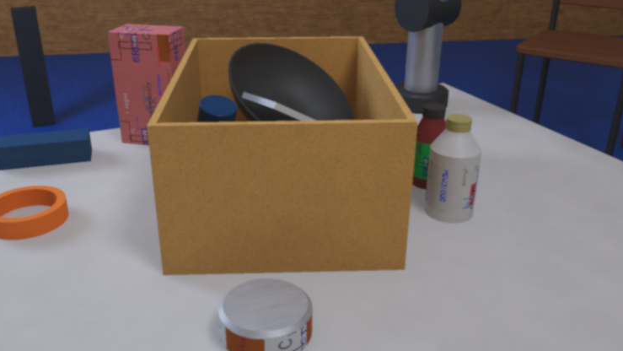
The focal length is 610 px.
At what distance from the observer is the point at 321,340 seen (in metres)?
0.555

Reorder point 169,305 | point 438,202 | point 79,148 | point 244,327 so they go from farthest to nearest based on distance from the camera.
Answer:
point 79,148
point 438,202
point 169,305
point 244,327

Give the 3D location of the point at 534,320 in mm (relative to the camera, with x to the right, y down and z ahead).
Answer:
(213, 138, 586)

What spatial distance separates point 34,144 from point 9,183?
7.0 centimetres

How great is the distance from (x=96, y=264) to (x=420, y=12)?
0.686 meters

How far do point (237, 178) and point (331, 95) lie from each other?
1.056ft

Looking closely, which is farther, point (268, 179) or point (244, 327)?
point (268, 179)

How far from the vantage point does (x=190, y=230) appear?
2.043ft

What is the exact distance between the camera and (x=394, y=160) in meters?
0.603

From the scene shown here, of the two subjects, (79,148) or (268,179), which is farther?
(79,148)

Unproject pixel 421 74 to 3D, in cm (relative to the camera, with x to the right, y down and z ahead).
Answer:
(20.1, -18.3, 110.5)

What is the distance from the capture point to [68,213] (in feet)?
2.494

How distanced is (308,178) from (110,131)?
1.798ft

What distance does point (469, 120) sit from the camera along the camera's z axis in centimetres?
72.0

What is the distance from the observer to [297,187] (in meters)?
0.609

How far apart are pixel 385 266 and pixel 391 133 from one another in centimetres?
15.3

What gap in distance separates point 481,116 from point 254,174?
634mm

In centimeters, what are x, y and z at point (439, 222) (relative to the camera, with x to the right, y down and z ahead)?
(15.8, 5.8, 75.5)

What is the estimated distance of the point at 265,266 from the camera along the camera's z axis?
2.122 ft

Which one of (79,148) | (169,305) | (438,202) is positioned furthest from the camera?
(79,148)

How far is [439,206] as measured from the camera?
29.49 inches

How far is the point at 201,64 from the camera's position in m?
0.925

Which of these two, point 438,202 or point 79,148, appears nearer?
point 438,202
